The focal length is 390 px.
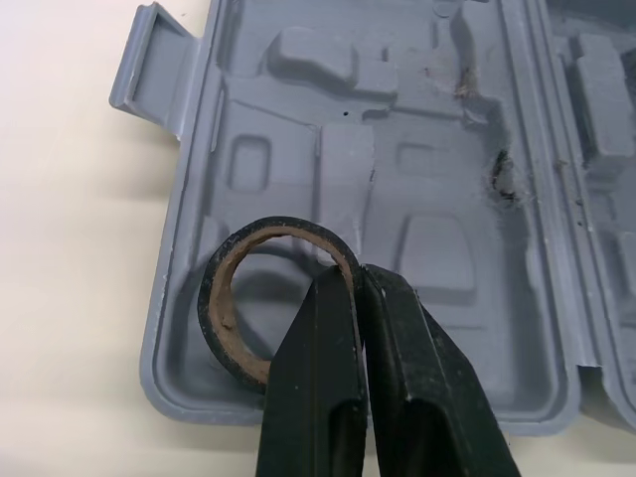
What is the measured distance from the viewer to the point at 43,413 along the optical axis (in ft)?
0.355

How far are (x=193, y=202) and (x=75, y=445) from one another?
0.247 ft

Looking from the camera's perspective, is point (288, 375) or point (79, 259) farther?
point (79, 259)

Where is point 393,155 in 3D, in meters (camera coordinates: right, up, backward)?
(0.028, 0.032, -0.146)

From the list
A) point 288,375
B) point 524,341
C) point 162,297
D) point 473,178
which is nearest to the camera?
point 288,375

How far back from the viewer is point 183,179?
0.389ft

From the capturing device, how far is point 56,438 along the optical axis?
4.19 inches

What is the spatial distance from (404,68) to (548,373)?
125 mm

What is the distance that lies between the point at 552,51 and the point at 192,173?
0.487 feet

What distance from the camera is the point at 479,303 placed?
5.15 inches

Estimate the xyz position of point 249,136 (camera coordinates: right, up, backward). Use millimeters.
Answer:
(-24, 37, -138)

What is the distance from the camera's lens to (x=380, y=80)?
150 mm

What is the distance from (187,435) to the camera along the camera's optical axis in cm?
10.9

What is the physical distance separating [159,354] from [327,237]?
0.054 m

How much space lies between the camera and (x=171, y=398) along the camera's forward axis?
9.6 centimetres

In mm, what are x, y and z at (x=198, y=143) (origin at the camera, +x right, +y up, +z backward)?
(-39, 32, -127)

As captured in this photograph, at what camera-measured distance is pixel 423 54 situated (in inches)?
6.48

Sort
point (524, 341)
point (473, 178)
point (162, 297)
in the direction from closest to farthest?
1. point (162, 297)
2. point (524, 341)
3. point (473, 178)

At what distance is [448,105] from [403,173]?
0.039 meters

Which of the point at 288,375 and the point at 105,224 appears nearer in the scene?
the point at 288,375

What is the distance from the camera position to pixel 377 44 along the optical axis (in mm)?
165

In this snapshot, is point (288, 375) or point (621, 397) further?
point (621, 397)
